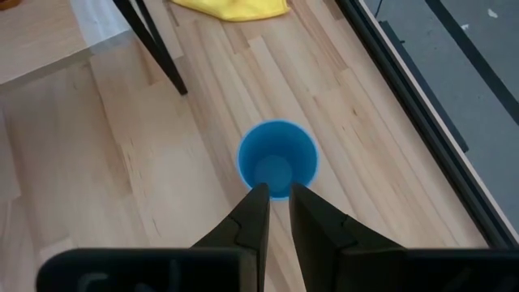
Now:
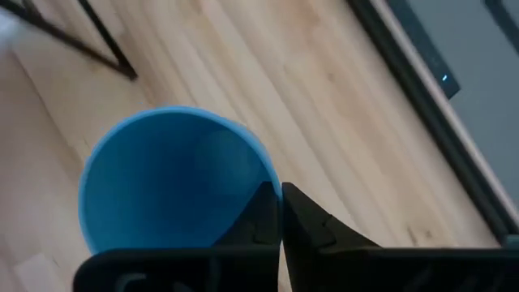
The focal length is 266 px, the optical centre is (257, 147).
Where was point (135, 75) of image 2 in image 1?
[186, 92]
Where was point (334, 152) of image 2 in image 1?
[354, 177]
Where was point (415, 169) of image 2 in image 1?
[429, 202]
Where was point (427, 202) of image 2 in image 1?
[441, 235]
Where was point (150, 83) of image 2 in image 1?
[197, 99]
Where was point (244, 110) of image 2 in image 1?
hidden
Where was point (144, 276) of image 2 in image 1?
on the gripper
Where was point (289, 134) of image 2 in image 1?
hidden
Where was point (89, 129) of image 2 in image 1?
[137, 131]
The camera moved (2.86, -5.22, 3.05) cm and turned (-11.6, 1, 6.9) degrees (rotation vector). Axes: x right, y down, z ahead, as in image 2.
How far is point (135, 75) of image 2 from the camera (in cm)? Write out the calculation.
Match in image 1: (186, 92)
Lens distortion: small
With the camera's turn undone = (186, 92) rotated by (11.6, -1, -6.9) degrees = (166, 42)
Shift in y = 42 − 75 = -33 px
Pixels from centre = 42 − 147 = -105 px
Depth = (focal length × move down − pixels from centre × move ahead) / shift = (266 × (-5.22) − (-105) × 3.05) / (-33) = (-1388.52 − (-320.25)) / (-33) = -1068.27 / (-33) = 32.4 cm
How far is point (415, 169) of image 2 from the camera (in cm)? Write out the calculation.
Match in image 1: (429, 202)
Lens distortion: small
With the camera's turn undone = (429, 202) rotated by (11.6, -1, -6.9) degrees = (422, 127)
Shift in y = 127 − 169 = -42 px
Pixels from centre = 127 − 147 = -20 px
Depth = (focal length × move down − pixels from centre × move ahead) / shift = (266 × (-5.22) − (-20) × 3.05) / (-42) = (-1388.52 − (-61)) / (-42) = -1327.52 / (-42) = 31.6 cm
